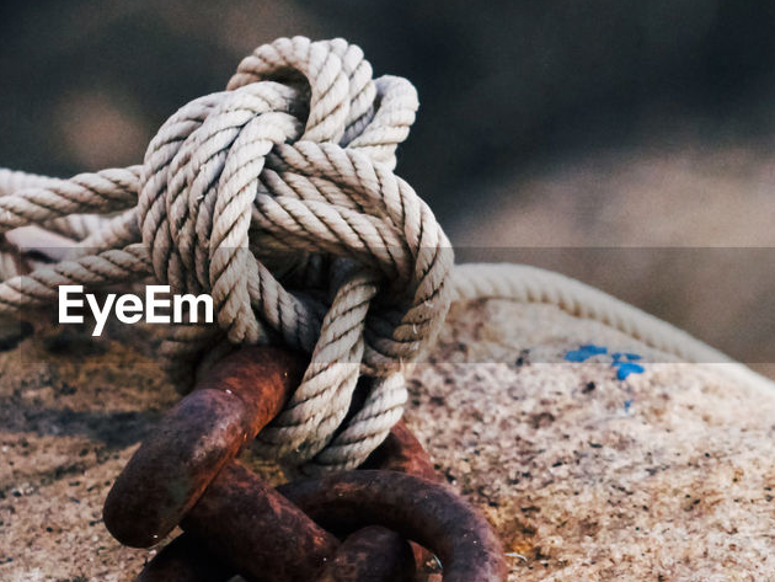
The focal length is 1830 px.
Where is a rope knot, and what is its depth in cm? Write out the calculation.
Location: (302, 235)
Edge pixels: (255, 53), (364, 457)
Apparent size = √((364 - 255)² + (457 - 53)²) = 418 px
Real size ≈ 14.7 cm
Depth = focal length × real size / apparent size = 1830 × 14.7 / 418 = 64.4 cm
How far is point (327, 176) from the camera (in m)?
0.636
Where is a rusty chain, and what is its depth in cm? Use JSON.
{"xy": [313, 577], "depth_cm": 56.6}
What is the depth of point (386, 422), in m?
0.642
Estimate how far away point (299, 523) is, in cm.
57.6
